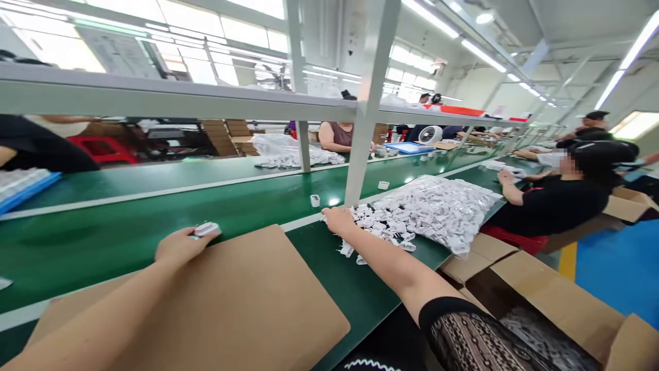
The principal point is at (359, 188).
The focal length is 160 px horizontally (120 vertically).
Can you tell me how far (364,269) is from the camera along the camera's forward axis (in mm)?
403

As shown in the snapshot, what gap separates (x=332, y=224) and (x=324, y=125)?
1.14 metres

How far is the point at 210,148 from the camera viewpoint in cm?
260.9

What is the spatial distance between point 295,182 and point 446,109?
973mm

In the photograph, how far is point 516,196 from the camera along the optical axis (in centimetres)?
80.6

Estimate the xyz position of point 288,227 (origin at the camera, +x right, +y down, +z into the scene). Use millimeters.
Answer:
(-224, 163, 505)

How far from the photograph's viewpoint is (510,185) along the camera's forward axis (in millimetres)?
891

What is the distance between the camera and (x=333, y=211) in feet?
1.66

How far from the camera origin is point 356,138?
0.42 meters

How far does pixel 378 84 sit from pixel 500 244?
0.92 metres

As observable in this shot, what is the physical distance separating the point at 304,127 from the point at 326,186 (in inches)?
18.11

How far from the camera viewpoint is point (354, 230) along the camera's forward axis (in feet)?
1.31

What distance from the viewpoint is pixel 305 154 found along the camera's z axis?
32.30 inches

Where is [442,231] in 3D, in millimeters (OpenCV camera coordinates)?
(257, 178, 497)

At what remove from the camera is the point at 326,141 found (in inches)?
50.19

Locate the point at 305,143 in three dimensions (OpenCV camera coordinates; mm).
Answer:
(-261, -283, 775)

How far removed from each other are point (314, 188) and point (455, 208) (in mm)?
750
